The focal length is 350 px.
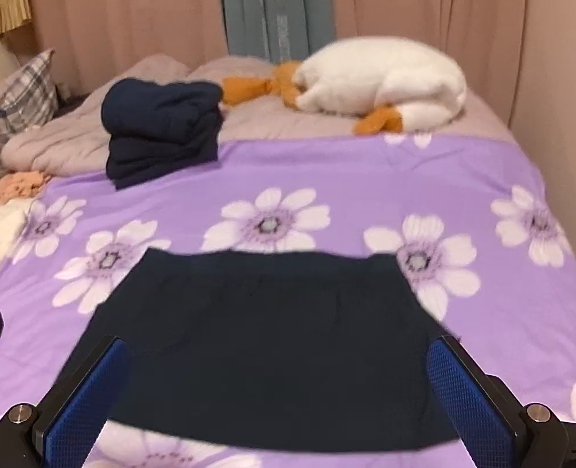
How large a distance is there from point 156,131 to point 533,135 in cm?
145.3

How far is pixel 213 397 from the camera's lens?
1.291 feet

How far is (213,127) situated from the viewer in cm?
86.1

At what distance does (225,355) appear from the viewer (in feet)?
1.463

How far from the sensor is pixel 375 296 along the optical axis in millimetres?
487

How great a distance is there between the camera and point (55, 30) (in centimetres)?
121.1

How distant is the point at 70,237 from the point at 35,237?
4.83 inches

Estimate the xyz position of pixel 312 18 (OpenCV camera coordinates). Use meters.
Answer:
(0.100, -0.859, 1.221)

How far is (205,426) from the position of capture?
0.365 meters

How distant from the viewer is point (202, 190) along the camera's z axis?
78.0 cm

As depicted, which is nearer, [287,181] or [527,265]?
[527,265]

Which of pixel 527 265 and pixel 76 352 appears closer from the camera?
pixel 76 352

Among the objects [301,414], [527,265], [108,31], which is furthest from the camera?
[108,31]

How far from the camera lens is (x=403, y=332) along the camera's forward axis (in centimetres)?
43.9

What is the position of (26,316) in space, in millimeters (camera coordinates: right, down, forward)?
(-489, 155, 517)

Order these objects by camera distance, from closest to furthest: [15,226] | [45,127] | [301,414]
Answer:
[301,414]
[15,226]
[45,127]

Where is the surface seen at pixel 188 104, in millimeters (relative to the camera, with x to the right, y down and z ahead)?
(-243, -318, 803)

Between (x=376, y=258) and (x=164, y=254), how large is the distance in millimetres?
364

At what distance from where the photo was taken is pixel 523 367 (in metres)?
0.385

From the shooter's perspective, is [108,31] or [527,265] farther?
[108,31]

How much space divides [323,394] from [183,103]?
721 millimetres

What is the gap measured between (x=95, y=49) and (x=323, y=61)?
3.789ft
